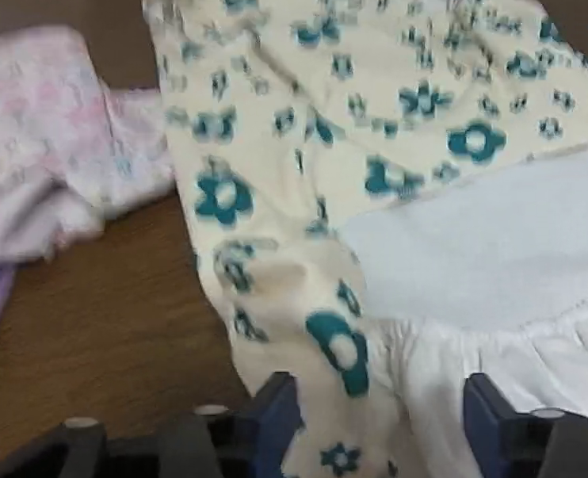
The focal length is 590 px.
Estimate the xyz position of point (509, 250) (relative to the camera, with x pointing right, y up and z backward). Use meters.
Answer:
(0.099, -0.005, -0.260)

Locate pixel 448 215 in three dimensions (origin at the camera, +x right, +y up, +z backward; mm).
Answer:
(73, 11, -275)

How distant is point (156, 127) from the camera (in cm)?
30.6

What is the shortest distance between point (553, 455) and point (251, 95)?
11.19 inches

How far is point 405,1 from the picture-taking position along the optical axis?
1.352ft

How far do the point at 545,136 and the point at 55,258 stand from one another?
0.270 m

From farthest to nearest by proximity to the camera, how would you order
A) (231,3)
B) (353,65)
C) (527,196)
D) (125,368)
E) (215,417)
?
1. (231,3)
2. (353,65)
3. (527,196)
4. (125,368)
5. (215,417)

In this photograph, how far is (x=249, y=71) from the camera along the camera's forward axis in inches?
13.90

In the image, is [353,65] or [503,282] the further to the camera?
[353,65]

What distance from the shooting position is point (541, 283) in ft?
0.800

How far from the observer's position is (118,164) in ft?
0.943

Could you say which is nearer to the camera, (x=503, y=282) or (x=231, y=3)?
(x=503, y=282)

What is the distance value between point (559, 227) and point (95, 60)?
340mm

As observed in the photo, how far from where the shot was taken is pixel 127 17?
0.462m

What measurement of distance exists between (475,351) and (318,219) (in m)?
0.098

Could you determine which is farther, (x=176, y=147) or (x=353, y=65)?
(x=353, y=65)

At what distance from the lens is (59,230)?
0.916 feet

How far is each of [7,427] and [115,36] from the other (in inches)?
12.79

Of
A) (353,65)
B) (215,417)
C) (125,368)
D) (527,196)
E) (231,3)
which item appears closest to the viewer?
(215,417)

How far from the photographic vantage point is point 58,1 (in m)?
0.508

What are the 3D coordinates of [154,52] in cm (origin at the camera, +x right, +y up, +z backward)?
(-10.5, 13.5, -40.9)

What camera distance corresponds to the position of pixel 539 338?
21.5cm

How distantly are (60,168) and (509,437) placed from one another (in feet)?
0.819
